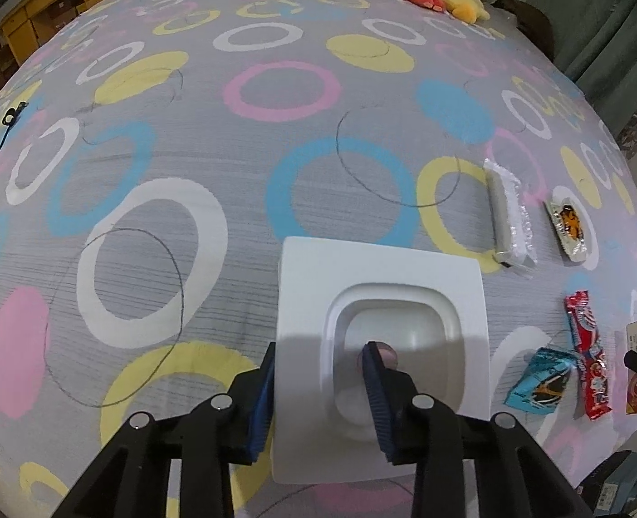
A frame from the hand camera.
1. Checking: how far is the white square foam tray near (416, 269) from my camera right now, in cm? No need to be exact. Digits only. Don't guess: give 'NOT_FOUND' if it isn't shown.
11
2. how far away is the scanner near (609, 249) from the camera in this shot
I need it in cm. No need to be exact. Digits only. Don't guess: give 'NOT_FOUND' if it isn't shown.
NOT_FOUND
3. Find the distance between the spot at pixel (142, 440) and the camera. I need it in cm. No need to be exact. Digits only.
5
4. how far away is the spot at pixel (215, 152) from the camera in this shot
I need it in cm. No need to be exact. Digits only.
18
